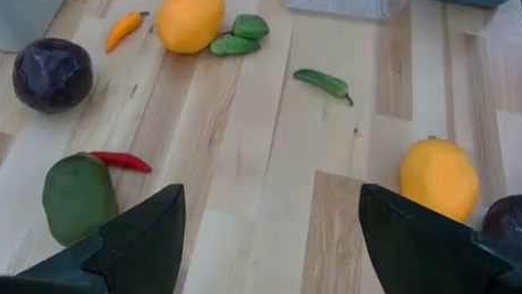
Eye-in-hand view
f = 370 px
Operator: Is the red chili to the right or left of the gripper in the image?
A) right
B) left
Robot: B
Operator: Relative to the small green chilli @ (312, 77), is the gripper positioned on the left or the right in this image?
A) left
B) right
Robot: A
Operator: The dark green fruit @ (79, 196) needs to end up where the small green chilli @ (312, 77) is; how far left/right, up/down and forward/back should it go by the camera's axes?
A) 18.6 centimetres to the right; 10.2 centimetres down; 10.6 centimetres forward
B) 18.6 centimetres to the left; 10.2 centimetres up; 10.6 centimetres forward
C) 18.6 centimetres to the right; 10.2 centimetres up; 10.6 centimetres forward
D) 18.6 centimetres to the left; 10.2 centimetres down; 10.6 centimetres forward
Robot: C
